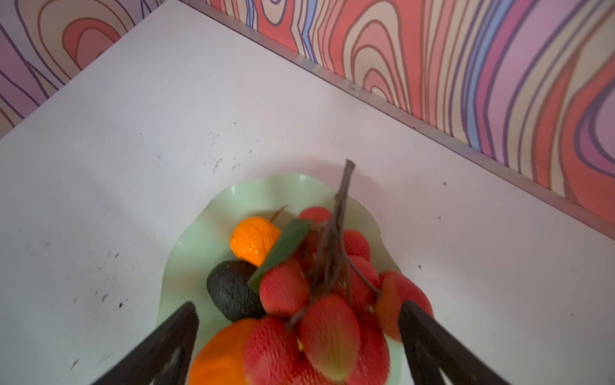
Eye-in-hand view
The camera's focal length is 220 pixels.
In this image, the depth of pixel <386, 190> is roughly 292 mm.
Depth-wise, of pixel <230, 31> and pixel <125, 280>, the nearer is pixel <125, 280>.
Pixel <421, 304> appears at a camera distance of 137 mm.
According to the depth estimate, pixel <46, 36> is 371 mm from the camera.
